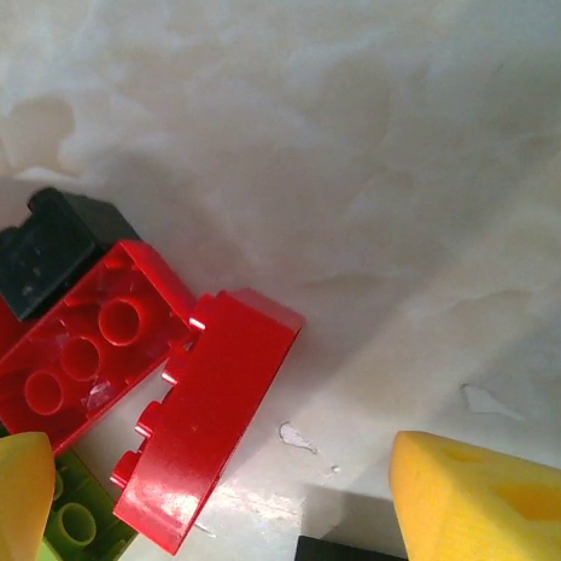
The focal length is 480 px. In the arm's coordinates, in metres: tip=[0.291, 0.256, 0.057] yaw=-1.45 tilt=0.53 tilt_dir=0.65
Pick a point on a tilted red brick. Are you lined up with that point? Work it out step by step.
Tilted red brick: at (208, 434)
Going straight down, the gripper lands at: (244, 427)
Error right in the image ≈ -0.008 m
Error up in the image ≈ -0.003 m
Image right, in the arm's axes = (cos(yaw), sin(yaw)) = (cos(-1.45), sin(-1.45)) = (0.121, -0.993)
Image up, in the arm's axes = (-sin(yaw), cos(yaw)) = (0.993, 0.121)
Move = error right * image right + error up * image up = -0.008 * (0.121, -0.993) + (-0.003) * (0.993, 0.121) = (-0.004, 0.008) m
Goal = tip + move = (0.291, 0.256) + (-0.004, 0.008) = (0.287, 0.264) m
Length of the move = sqrt((-0.004)^2 + 0.008^2) = 0.009 m
Lined up (within 0.02 m)? 0.009 < 0.02, so yes
